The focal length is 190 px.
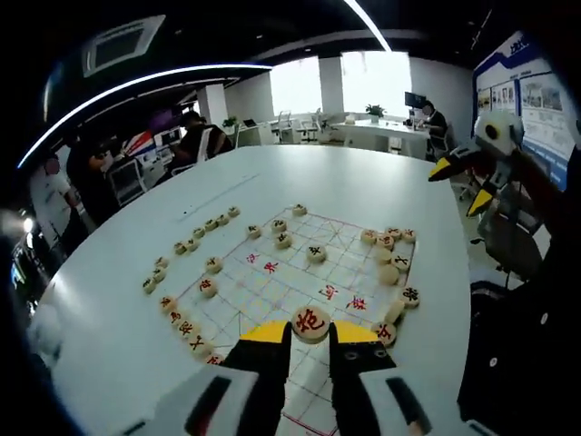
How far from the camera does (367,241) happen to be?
26.9 cm

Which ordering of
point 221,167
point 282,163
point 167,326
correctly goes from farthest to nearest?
point 221,167, point 282,163, point 167,326

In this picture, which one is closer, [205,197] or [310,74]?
[205,197]

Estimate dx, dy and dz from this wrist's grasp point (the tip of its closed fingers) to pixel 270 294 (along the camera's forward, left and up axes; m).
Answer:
(0.092, 0.037, -0.021)

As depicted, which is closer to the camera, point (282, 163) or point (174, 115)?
point (282, 163)

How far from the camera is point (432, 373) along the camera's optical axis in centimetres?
11.3

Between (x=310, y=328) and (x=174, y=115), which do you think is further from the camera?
(x=174, y=115)

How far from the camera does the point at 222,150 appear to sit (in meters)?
2.089

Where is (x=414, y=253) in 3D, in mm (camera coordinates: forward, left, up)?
(245, -160, -28)

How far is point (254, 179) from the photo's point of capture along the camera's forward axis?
544 millimetres

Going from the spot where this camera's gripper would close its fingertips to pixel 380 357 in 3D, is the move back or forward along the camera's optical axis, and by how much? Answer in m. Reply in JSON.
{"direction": "back", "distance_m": 0.057}

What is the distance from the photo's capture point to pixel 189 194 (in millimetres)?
528

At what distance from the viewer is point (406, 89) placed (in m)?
2.759

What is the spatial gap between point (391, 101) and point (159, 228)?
4.582 meters

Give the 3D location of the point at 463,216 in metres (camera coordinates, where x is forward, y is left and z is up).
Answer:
(1.525, -1.711, 0.193)

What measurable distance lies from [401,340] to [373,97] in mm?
4671

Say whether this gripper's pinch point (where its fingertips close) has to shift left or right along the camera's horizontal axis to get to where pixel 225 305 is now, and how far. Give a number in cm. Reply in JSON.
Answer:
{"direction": "left", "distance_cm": 9.2}

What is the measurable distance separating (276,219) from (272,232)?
0.138 ft

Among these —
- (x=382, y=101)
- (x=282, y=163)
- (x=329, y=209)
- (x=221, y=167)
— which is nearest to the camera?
(x=329, y=209)

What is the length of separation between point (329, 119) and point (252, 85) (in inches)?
106.68

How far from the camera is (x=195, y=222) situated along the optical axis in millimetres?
377

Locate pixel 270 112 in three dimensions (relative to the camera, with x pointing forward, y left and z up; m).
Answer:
(4.573, 0.950, 3.478)

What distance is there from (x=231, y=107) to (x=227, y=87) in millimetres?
811

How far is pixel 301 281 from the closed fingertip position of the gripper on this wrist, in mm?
106

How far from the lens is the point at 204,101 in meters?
4.121

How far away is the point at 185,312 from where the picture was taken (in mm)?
194

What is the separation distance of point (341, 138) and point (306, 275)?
4.511 m
